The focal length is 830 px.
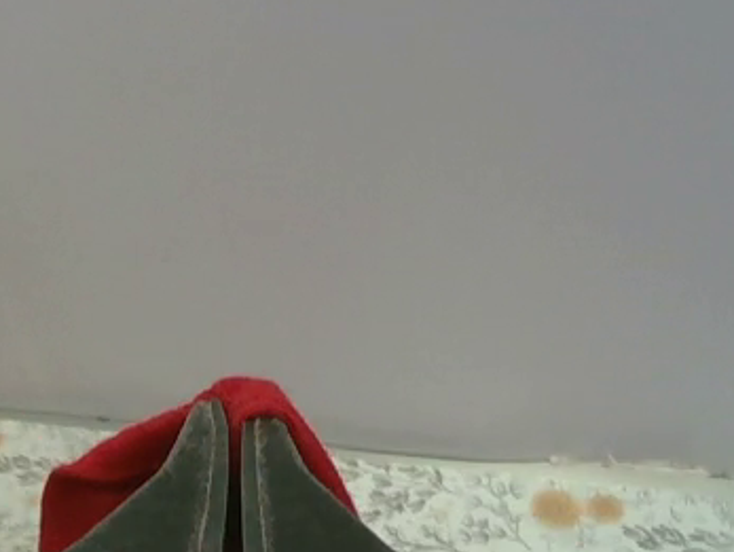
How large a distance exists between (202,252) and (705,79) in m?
0.390

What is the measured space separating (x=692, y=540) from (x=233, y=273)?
43.6 cm

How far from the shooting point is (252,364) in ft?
2.560

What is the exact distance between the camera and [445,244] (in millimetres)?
653

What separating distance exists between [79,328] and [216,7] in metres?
0.379

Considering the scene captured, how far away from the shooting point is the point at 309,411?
2.660 ft

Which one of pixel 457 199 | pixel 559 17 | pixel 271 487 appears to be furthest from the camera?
pixel 457 199

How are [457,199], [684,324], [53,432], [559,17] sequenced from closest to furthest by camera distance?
[559,17] < [457,199] < [684,324] < [53,432]

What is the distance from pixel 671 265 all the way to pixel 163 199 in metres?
0.388

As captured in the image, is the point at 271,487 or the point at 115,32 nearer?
the point at 271,487

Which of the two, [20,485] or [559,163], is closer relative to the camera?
[559,163]

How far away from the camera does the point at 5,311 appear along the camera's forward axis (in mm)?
793

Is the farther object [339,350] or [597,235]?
[339,350]

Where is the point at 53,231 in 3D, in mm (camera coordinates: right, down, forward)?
(-277, -40, 709)

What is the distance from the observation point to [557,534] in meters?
0.719

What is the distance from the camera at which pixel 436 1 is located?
0.530 m

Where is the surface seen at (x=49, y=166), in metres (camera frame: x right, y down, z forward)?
(-0.262, -0.091, 0.661)

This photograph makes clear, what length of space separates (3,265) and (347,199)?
349 mm

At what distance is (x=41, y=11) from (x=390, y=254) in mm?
317

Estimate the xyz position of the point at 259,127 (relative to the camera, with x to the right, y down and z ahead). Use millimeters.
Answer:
(-80, -108, 610)

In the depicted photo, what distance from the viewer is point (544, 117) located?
0.572m

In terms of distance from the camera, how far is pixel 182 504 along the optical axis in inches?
3.62

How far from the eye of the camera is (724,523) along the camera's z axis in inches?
28.28
